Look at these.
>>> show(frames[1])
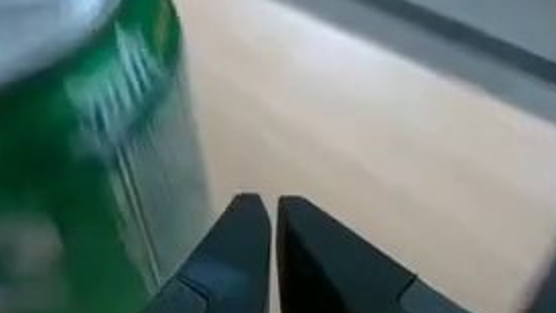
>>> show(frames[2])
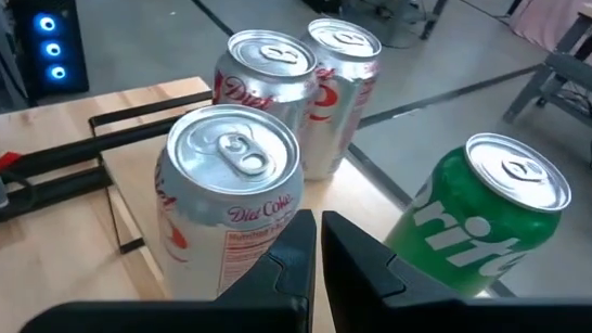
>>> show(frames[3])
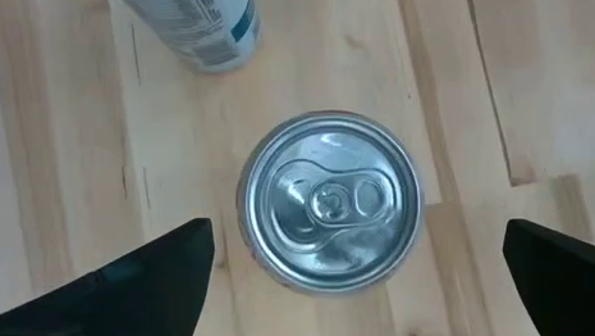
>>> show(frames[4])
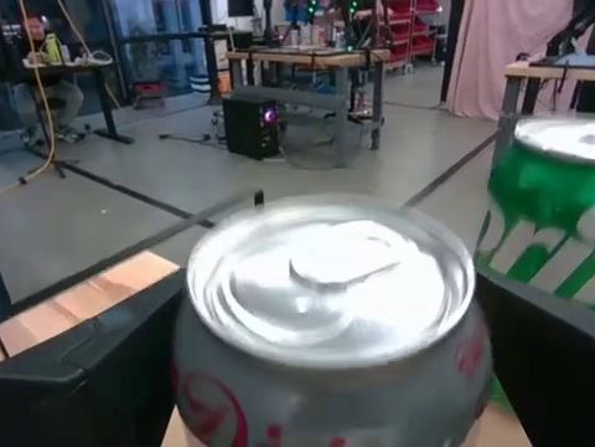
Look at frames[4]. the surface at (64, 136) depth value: 375.5 cm
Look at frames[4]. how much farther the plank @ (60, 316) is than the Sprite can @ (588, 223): 35.4 cm
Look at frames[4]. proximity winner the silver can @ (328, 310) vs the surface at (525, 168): the silver can @ (328, 310)
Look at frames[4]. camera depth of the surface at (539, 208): 13.5 cm
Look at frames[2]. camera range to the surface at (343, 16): 311.7 cm
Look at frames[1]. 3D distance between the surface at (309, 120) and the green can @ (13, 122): 14.5 cm
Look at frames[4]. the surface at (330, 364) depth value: 6.6 cm
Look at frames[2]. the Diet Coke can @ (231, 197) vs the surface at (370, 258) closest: the surface at (370, 258)
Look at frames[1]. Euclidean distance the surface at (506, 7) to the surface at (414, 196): 167.1 cm
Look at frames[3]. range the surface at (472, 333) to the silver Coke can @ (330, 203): 17.0 cm
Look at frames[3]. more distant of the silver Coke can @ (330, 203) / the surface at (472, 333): the surface at (472, 333)
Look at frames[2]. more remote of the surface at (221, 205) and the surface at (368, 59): the surface at (368, 59)
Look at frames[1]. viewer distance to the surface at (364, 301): 7.1 cm
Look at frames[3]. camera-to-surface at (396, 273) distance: 24.3 cm
